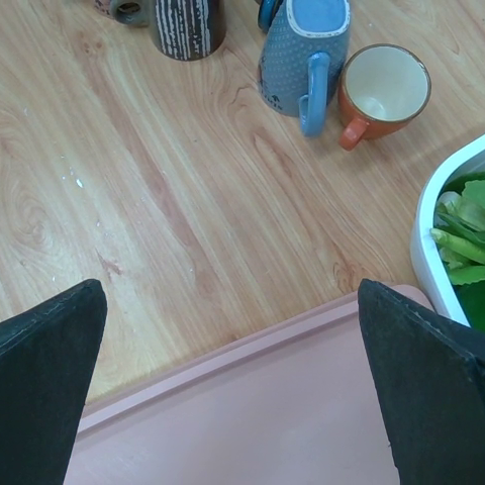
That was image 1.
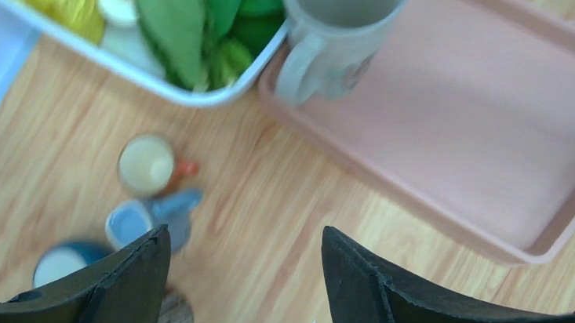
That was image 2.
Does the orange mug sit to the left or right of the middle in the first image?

right

